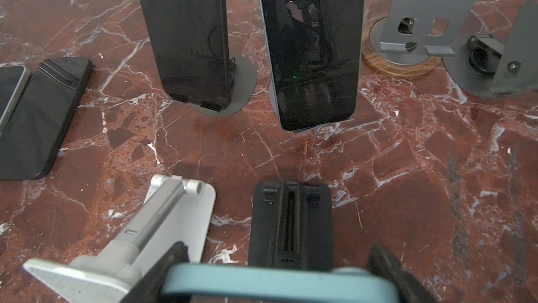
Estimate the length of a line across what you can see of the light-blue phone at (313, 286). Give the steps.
True size ≈ 6.7 cm
Edge pixels: (168, 274), (398, 294)
Apparent size = √((398 − 168)² + (294 − 274)²) = 231 px
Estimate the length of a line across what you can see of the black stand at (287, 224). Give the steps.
True size ≈ 7.0 cm
Edge pixels: (251, 223), (332, 227)
Apparent size = √((332 − 251)² + (227 − 223)²) = 81 px
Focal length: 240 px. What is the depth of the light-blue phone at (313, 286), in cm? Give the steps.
Distance from the camera = focal length × true size / apparent size = 240 × 6.7 / 231 = 7.0 cm
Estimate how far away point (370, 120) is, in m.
0.248
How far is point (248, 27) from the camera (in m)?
0.319
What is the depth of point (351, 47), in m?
0.178
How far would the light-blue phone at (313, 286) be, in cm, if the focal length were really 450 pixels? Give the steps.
Distance from the camera = focal length × true size / apparent size = 450 × 6.7 / 231 = 13.1 cm
